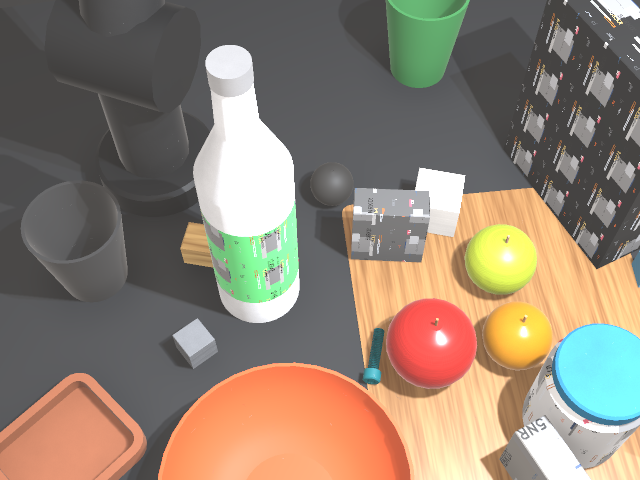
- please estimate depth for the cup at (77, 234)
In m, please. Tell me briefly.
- Depth: 0.794 m.
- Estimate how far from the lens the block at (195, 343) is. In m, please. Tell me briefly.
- 0.737 m, roughly.
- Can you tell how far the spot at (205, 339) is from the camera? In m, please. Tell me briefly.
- Roughly 0.739 m.
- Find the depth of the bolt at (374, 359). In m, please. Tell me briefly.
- Approximately 0.743 m.
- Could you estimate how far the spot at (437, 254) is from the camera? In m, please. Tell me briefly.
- Around 0.814 m.
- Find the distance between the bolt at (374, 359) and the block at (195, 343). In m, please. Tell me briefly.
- Just about 0.158 m.
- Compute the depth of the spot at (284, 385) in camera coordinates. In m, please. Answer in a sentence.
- That's 0.705 m.
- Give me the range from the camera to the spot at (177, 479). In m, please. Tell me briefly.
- Roughly 0.664 m from the viewpoint.
